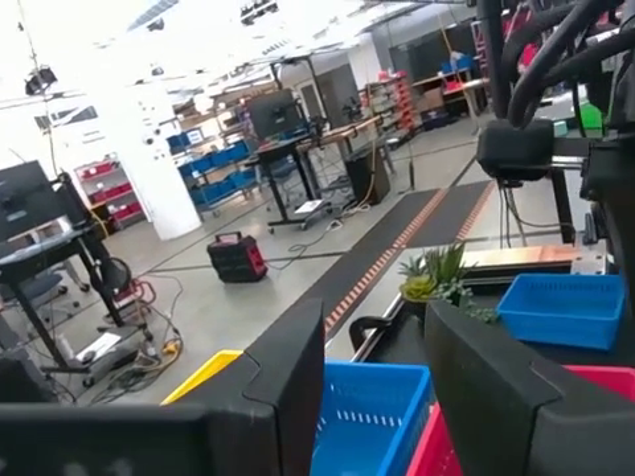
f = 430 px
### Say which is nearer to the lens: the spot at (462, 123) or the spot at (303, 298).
spot at (303, 298)

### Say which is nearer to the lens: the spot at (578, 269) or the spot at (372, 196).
spot at (578, 269)

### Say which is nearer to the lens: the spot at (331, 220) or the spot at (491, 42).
spot at (491, 42)

